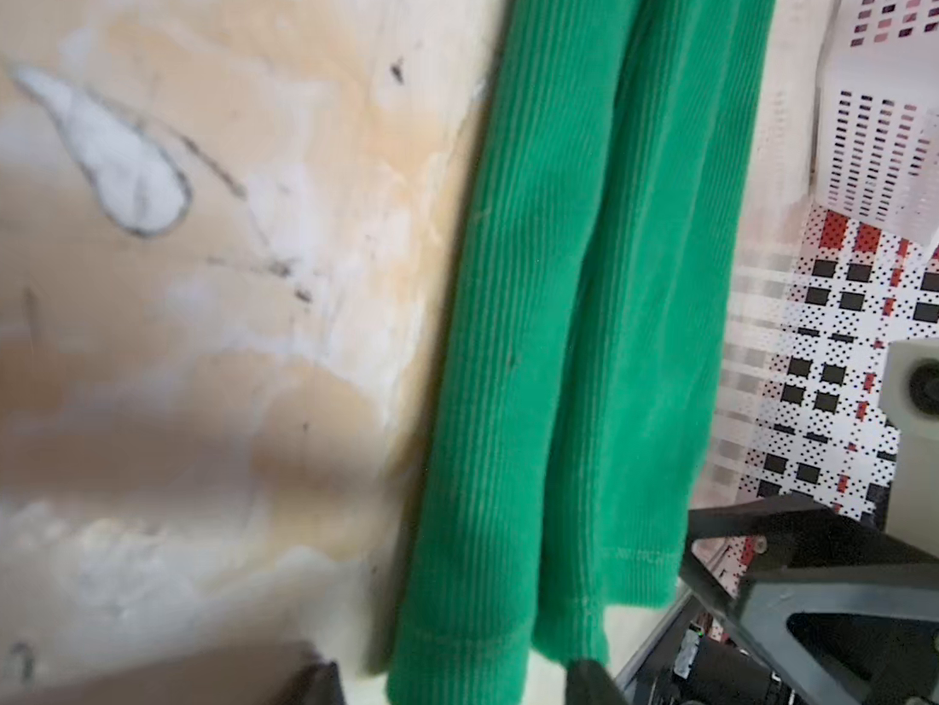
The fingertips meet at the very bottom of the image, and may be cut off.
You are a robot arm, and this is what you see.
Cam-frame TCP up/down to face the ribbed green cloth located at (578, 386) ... up
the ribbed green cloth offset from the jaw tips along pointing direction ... 4.7 centimeters
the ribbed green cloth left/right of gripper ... right
